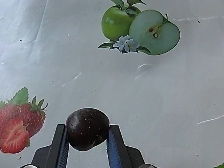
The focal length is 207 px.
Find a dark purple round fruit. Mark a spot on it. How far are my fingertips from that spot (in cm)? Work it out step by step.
Where the fingertips would meet: at (87, 133), depth ≈ 12.9 cm
Dark purple round fruit: at (87, 129), depth ≈ 11.2 cm
Forward = object depth - fingertip depth = 11.2 - 12.9 = -1.7 cm
Right of the fingertips ≈ 0.0 cm
Down from the fingertips ≈ -0.8 cm
Distance = √(forward² + right² + down²) = √((-1.7)² + 0.0² + (-0.8)²) = 1.9 cm
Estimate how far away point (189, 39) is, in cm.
20.1
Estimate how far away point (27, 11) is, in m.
0.278
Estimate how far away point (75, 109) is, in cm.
19.5
